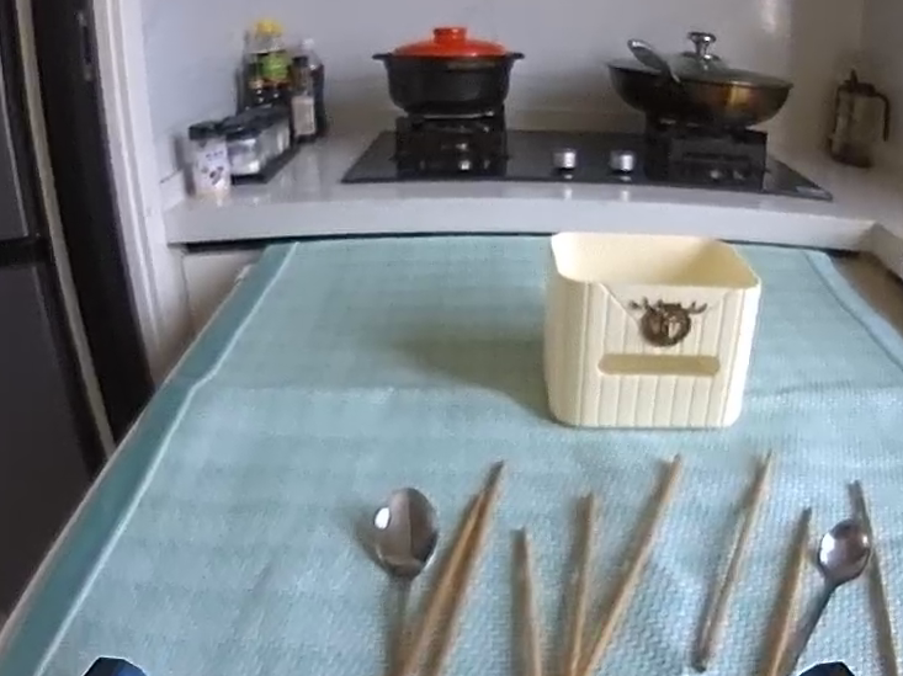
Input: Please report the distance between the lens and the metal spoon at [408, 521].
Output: 49.0 cm.
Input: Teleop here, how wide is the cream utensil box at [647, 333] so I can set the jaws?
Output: 16.5 cm.
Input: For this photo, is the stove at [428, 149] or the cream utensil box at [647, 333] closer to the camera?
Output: The cream utensil box.
